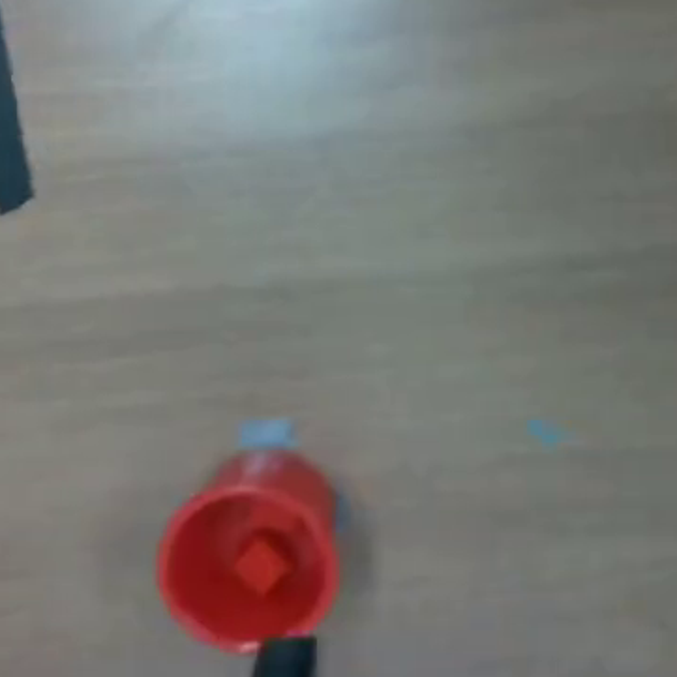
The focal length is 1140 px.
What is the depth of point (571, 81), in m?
0.615
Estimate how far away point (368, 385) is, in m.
0.657
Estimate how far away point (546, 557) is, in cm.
67.6
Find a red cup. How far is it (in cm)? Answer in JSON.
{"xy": [246, 559], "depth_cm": 64.8}
